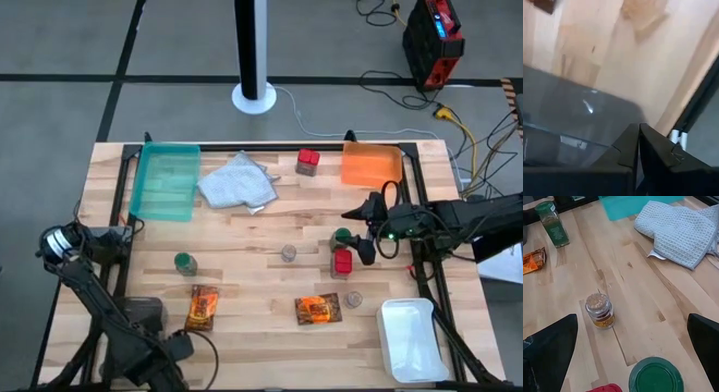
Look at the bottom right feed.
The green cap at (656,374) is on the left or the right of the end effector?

right

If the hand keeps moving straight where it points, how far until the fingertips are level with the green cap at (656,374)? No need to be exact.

about 2 centimeters

